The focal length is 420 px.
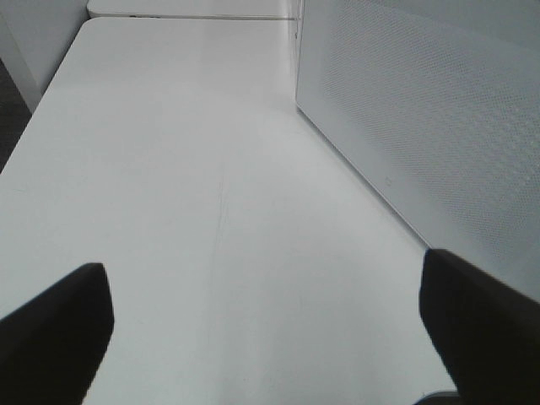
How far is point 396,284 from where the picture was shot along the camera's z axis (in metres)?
0.394

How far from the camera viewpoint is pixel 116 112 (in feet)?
1.813

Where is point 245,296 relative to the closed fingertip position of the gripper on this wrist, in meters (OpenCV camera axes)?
(-0.021, 0.072, 0.263)

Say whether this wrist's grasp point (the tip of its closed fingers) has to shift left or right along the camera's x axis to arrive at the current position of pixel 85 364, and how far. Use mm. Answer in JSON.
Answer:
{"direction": "left", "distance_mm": 46}

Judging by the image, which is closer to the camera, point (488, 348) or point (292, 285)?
point (488, 348)

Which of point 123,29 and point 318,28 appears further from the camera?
point 123,29

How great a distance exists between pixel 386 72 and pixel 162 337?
0.996 ft

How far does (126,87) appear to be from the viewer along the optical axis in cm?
58.8

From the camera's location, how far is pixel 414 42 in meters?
0.333

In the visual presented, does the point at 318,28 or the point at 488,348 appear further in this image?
the point at 318,28

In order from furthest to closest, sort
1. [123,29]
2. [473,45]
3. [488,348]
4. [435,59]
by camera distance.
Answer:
[123,29], [435,59], [473,45], [488,348]

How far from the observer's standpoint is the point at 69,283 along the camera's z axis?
10.3 cm

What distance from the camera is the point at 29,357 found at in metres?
0.082

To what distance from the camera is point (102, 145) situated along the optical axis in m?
0.511

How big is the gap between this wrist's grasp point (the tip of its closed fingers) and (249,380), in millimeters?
251

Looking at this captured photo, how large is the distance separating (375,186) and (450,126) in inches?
5.62

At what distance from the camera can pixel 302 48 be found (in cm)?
48.5

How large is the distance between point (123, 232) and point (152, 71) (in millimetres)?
285

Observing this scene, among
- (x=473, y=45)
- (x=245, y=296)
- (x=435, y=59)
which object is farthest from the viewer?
(x=245, y=296)

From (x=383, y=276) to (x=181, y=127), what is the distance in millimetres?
304

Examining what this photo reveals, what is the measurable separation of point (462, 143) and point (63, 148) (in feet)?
1.440

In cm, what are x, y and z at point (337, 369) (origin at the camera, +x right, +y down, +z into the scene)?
(5.7, 15.2, 34.3)

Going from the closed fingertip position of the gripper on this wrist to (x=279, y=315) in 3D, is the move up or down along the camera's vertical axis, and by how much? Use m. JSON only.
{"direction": "down", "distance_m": 0.085}

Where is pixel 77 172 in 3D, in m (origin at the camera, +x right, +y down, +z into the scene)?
(-0.220, -0.013, 0.482)

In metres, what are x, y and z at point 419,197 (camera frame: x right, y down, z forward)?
(0.145, 0.012, 0.400)

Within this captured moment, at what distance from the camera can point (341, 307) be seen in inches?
14.90

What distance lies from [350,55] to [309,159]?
0.444 ft
